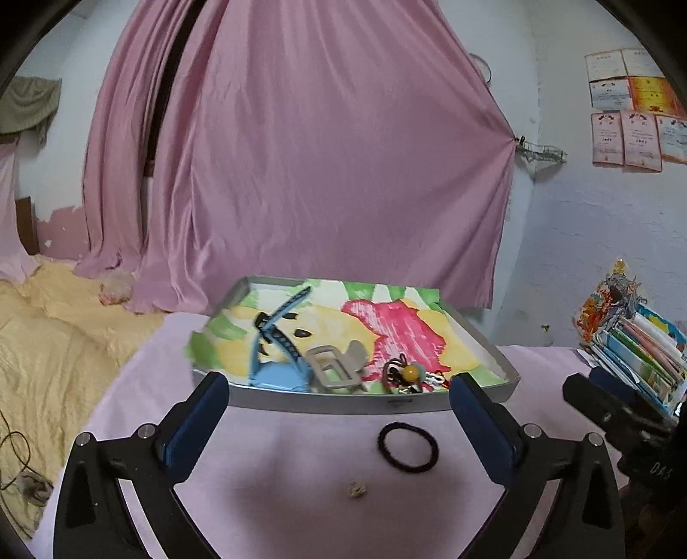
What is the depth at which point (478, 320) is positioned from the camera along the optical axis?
1.353m

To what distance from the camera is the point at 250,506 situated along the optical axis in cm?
12.6

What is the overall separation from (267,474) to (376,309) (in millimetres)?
309

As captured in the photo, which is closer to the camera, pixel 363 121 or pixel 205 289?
pixel 205 289

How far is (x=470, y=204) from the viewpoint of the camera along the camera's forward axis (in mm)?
999

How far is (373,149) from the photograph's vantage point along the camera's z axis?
91.3 cm

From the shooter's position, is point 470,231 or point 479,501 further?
point 470,231

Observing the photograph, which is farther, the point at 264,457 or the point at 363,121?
the point at 363,121

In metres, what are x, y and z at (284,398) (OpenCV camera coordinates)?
(-0.044, 0.079, 0.199)

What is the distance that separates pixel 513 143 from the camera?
900mm

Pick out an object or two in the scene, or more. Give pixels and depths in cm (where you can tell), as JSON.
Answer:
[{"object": "shallow metal tray", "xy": [344, 402], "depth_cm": 20.7}, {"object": "pink curtain", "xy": [326, 172], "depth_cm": 92.2}, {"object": "yellow bedspread", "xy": [52, 344]}, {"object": "blue watch", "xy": [279, 357]}, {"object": "yellow bead", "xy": [410, 372], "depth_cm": 26.2}, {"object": "black hair tie", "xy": [408, 445]}]

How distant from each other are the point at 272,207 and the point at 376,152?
0.458 metres

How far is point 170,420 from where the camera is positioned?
0.067 metres

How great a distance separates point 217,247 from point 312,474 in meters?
0.876

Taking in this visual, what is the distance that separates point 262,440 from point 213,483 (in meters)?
0.055

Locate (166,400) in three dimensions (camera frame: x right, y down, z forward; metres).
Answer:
(-0.156, 0.091, 0.189)

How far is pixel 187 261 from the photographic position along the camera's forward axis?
766 millimetres

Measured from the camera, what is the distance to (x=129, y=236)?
102.8 cm
